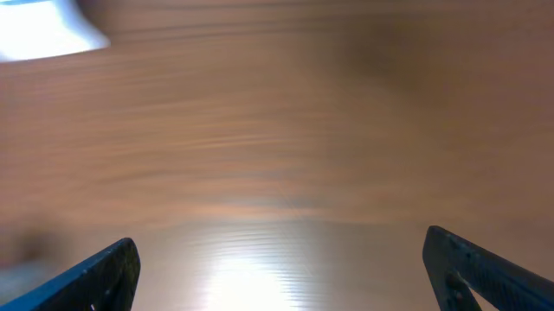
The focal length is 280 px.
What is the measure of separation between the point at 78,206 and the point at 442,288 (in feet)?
1.193

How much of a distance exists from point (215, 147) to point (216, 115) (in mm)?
33

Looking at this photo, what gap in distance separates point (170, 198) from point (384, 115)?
0.763 ft

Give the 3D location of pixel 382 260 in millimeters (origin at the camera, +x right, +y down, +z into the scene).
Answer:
(100, 99, 260)

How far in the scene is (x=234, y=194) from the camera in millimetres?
287

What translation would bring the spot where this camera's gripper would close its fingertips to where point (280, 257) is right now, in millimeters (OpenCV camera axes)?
(6, 67, 182)

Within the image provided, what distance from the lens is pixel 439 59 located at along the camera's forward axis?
255 mm

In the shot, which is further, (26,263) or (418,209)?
(26,263)

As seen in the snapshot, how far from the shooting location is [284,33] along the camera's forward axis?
0.924ft

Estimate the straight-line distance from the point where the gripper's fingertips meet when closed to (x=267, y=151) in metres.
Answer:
0.191

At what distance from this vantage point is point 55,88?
0.329 meters

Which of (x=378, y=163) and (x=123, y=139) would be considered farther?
(x=123, y=139)

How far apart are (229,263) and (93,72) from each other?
264mm

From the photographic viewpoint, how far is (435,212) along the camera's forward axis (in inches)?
9.95

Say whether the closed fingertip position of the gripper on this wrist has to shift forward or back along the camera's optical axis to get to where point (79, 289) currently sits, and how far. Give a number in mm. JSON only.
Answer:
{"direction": "back", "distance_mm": 26}

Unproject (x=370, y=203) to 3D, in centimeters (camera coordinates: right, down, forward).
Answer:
(9.0, 4.6, 26.3)

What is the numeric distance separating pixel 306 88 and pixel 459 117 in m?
0.141

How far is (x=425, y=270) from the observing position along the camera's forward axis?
9.96 inches

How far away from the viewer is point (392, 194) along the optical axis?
260mm

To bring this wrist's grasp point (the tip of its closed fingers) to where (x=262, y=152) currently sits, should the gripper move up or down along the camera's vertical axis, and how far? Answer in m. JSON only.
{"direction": "up", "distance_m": 0.037}

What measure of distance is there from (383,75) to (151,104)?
0.791 feet

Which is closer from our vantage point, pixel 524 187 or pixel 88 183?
pixel 524 187

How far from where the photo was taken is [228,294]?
11.24 inches

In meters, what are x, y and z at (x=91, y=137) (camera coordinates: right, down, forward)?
(-0.210, -0.019, 0.319)

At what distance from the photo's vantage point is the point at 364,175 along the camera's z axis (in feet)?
0.869
